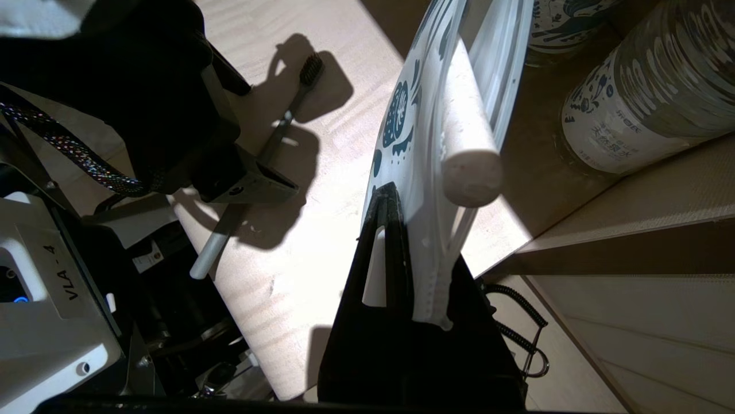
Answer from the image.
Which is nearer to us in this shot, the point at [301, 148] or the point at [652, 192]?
point at [652, 192]

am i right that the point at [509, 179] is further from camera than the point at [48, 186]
no

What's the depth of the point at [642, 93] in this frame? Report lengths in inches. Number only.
7.2

